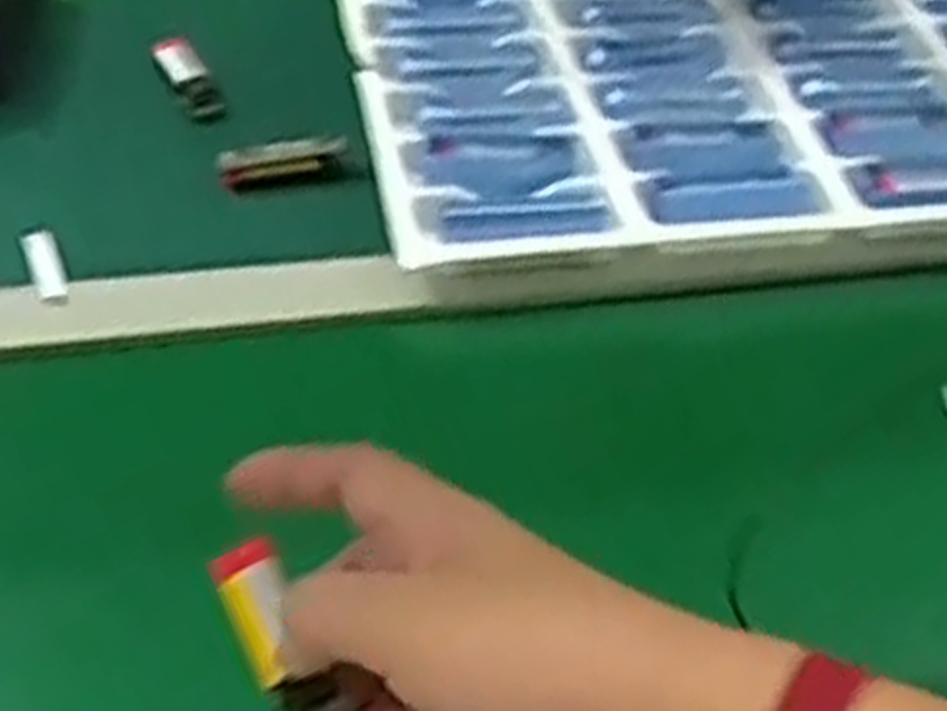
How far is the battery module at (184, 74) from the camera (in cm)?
81.6
